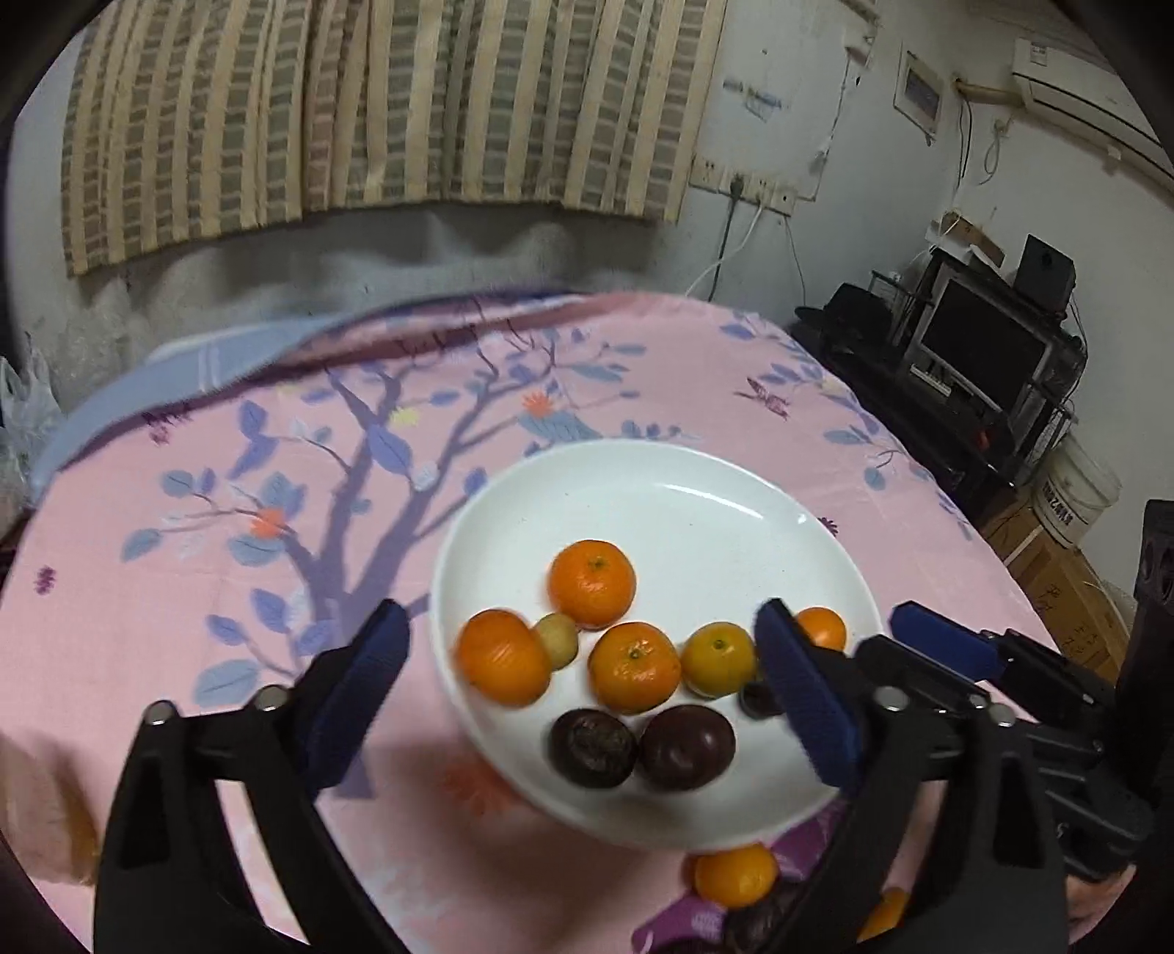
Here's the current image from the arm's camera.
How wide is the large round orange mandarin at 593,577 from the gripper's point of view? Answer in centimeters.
4.4 centimeters
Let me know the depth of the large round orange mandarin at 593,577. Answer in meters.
0.212 meters
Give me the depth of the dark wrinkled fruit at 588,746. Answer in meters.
0.159 meters
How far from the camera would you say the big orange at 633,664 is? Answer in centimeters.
18.5 centimeters
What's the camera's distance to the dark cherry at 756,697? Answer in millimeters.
192 millimeters
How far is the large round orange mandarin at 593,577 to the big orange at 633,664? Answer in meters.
0.047 meters
